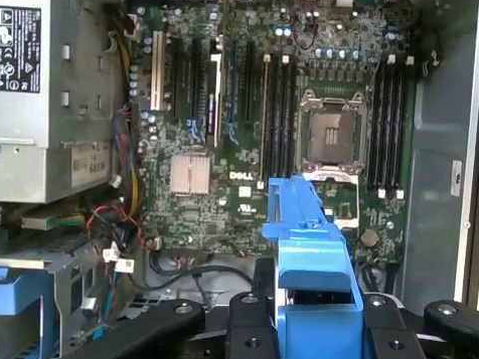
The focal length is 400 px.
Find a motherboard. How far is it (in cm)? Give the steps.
Pixel: (282, 87)
Edge pixels: (140, 114), (410, 127)
Size in pixels = sqrt((410 - 140)^2 + (127 - 114)^2) = 270 px
Physical size ≈ 30.7 cm
Depth = focal length * physical size / size in pixels = 400 * 30.7 / 270 = 45.5 cm
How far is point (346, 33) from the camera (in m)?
0.44
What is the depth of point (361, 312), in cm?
10.7
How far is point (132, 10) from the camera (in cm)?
44.5
